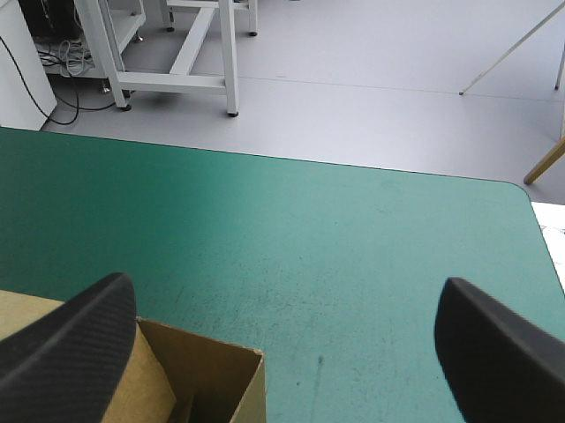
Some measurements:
Query: Figure out the three-component gripper-frame offset to the brown cardboard box at pixel column 183, row 376. Roughly is fine.
Result: 9 cm to the left, then 23 cm down, then 22 cm forward
